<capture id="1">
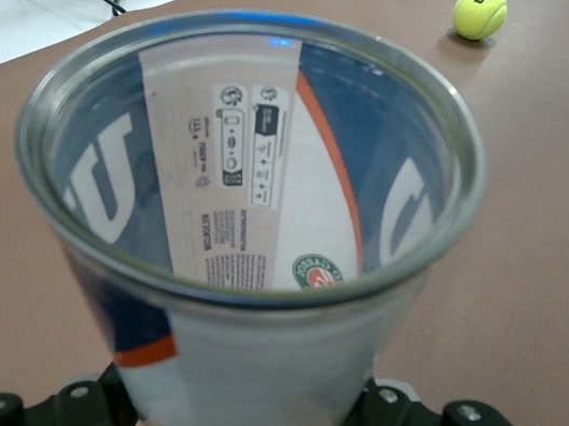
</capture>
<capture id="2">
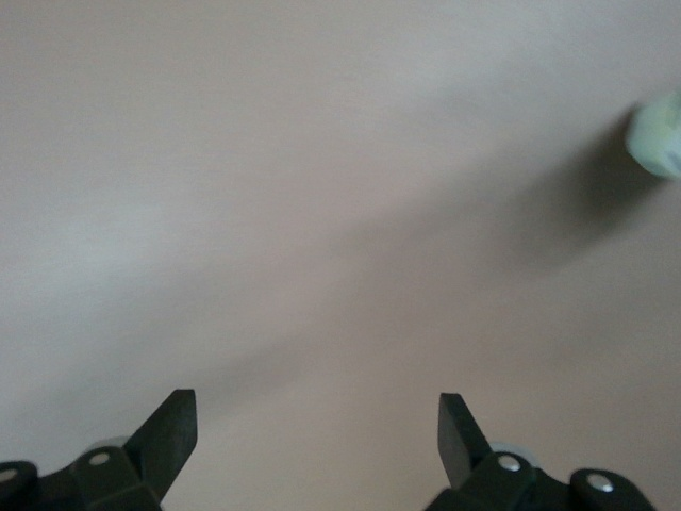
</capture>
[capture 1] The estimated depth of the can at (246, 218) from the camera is 14.8 cm.
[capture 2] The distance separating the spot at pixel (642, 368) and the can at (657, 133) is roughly 22.3 cm.
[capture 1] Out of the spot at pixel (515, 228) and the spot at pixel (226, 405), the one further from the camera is the spot at pixel (515, 228).
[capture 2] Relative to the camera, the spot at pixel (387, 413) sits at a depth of 39.1 cm.
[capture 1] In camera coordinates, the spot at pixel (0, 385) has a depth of 22.4 cm.
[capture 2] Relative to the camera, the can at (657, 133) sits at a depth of 32.0 cm.
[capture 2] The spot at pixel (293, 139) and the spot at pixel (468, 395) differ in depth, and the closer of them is the spot at pixel (293, 139).
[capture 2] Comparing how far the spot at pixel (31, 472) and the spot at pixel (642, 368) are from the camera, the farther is the spot at pixel (642, 368).
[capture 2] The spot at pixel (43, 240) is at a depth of 34.0 cm.
